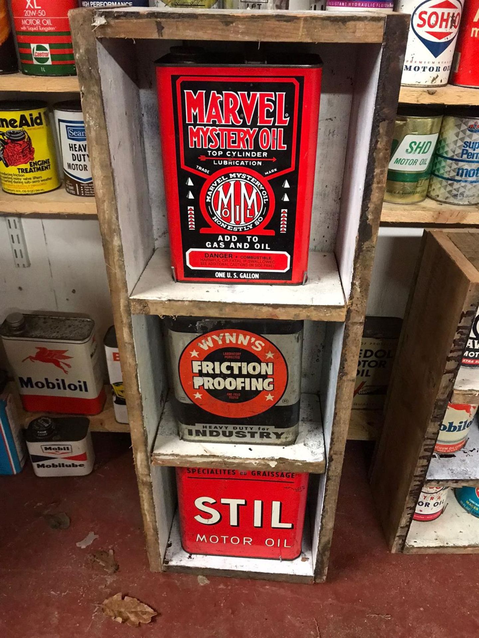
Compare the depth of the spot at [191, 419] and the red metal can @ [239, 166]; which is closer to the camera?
The red metal can @ [239, 166].
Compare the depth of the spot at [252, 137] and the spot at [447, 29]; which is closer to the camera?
The spot at [252, 137].
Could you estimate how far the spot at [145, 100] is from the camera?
Approx. 88.0 centimetres.
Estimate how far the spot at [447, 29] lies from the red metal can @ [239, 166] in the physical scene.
Approx. 34.1 centimetres.
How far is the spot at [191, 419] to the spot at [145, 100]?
Approx. 41.3 centimetres.
